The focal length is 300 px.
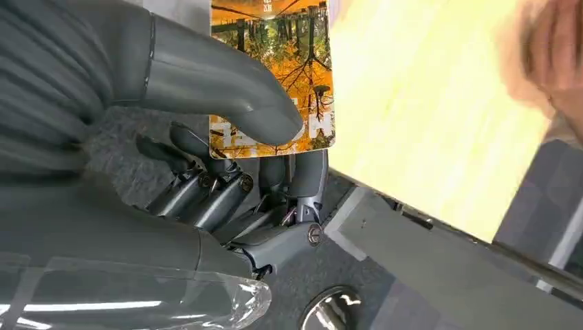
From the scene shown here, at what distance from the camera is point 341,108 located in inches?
10.22
